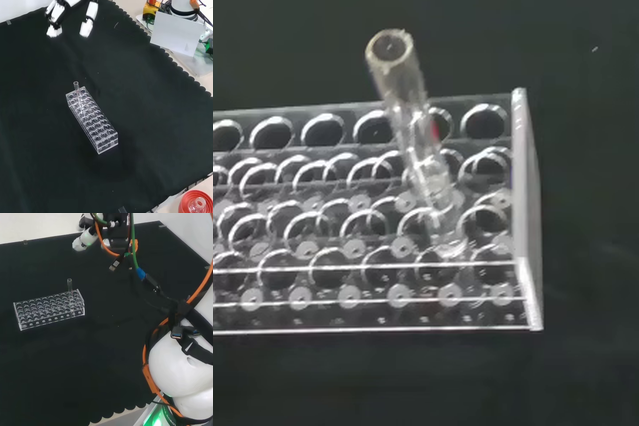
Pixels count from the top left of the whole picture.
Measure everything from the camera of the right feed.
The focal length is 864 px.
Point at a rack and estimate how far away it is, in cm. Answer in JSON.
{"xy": [269, 223], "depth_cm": 38.2}
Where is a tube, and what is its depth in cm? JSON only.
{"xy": [409, 137], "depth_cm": 33.0}
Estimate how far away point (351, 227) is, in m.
0.38
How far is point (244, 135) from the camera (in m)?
0.39
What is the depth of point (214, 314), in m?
0.41
